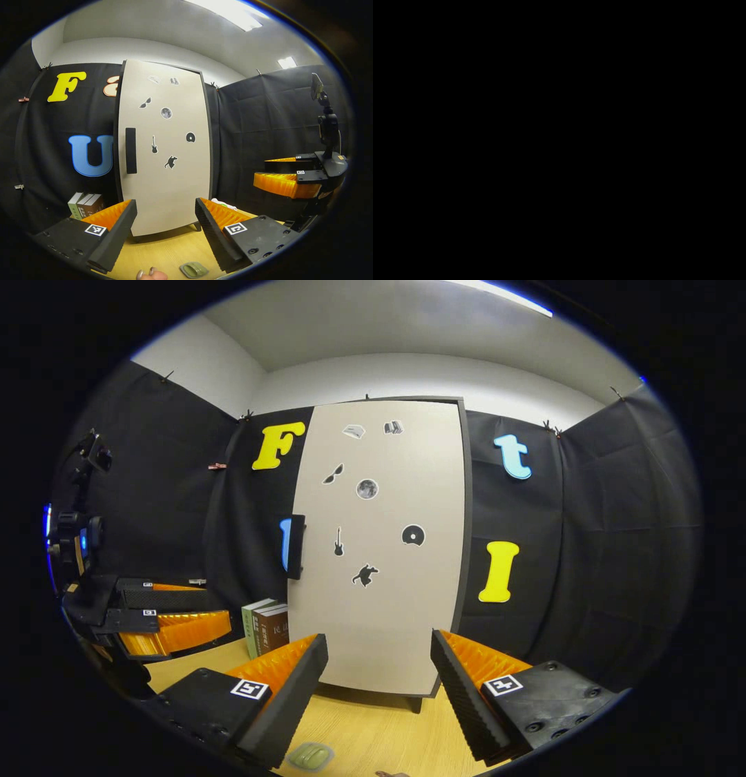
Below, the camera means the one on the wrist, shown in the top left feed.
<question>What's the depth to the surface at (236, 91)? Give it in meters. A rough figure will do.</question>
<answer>approx. 1.19 m</answer>
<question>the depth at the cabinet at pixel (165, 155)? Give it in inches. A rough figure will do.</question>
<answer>approx. 18 in</answer>
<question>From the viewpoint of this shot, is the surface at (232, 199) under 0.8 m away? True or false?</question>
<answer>false</answer>
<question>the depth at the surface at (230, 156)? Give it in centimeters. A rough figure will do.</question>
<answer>approx. 118 cm</answer>
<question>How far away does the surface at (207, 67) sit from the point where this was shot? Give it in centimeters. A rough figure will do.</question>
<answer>approx. 144 cm</answer>
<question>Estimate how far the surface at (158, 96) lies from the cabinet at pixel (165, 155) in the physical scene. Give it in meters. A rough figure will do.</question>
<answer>approx. 0.26 m</answer>
